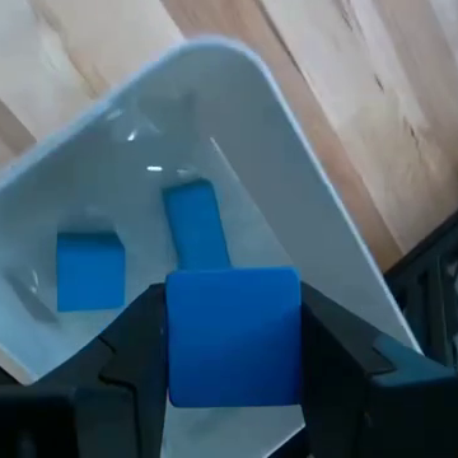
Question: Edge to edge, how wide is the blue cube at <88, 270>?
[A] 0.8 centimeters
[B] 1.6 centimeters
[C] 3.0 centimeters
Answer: [C]

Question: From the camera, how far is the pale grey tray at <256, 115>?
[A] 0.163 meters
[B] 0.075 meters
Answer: [A]

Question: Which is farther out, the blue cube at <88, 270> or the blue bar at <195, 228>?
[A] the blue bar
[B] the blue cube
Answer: [A]

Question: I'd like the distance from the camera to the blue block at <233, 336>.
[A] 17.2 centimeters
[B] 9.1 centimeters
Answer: [B]

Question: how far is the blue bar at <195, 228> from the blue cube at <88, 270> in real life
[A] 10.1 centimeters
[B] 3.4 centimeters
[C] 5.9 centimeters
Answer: [C]

